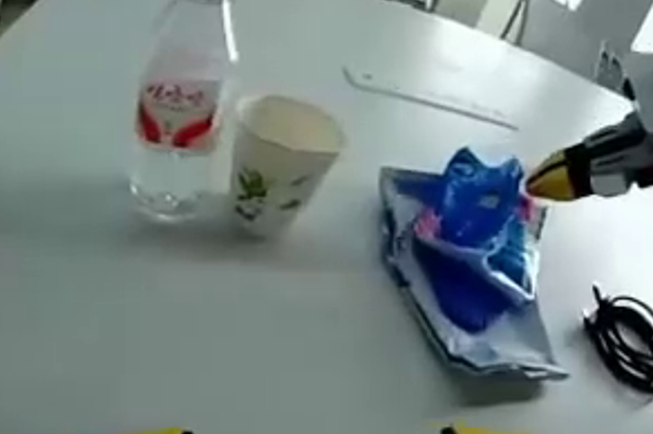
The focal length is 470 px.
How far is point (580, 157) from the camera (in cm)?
36.8
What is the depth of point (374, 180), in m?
0.426
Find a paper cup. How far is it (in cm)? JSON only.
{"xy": [282, 173], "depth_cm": 28.6}
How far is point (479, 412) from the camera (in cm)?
26.9
